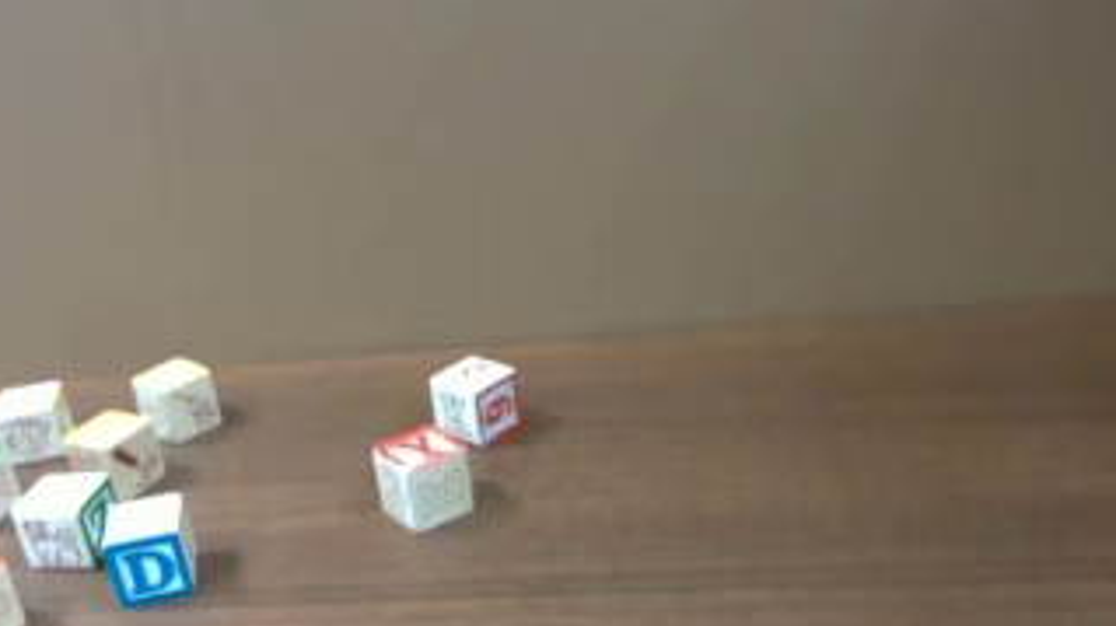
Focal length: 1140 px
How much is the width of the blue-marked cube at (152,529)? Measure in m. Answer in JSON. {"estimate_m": 0.034}
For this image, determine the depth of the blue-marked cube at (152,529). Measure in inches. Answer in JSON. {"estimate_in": 17.3}
